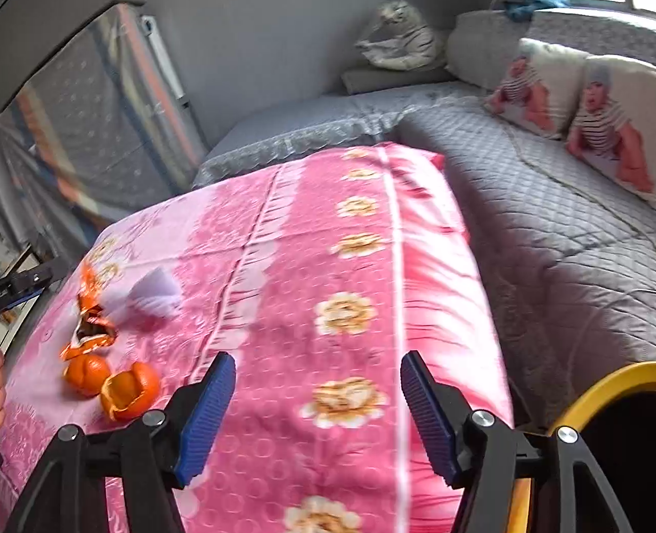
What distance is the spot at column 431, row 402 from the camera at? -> 8.5 centimeters
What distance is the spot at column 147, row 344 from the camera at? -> 31.0 centimeters
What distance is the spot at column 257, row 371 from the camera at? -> 24.3 centimeters
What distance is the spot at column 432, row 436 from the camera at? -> 7.8 centimeters
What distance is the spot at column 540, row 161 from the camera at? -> 64.7 centimeters
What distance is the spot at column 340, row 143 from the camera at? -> 128.3 centimeters
